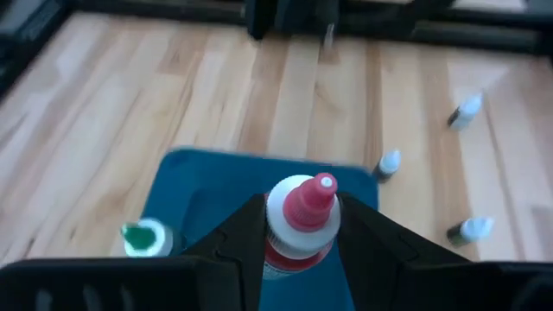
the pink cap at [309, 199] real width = 1.4 centimetres
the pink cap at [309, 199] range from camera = 8.3 centimetres
